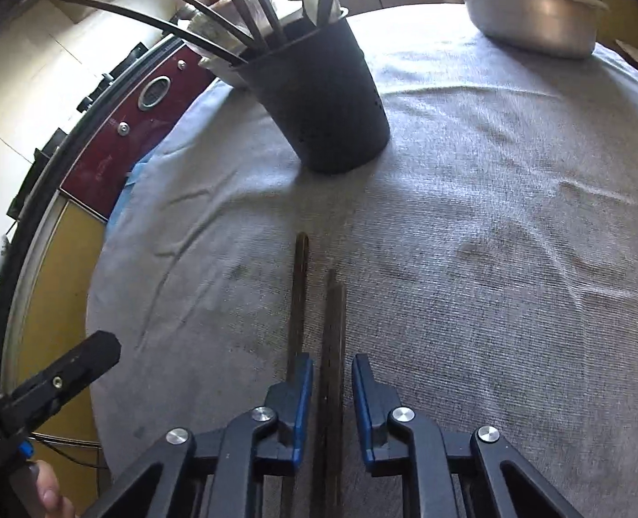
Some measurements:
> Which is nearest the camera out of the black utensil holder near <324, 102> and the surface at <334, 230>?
That would be the black utensil holder near <324, 102>.
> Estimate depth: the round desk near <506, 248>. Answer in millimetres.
Close to 122 millimeters.
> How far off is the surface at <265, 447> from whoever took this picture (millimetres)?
Its depth is about 63 millimeters.
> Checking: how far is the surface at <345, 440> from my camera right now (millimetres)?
Looks like 114 millimeters.
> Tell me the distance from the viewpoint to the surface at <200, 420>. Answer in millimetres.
It's 153 millimeters away.
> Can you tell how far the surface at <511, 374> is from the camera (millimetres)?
The camera is 96 millimeters from the surface at <511, 374>.
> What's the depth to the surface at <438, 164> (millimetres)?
Approximately 163 millimeters.
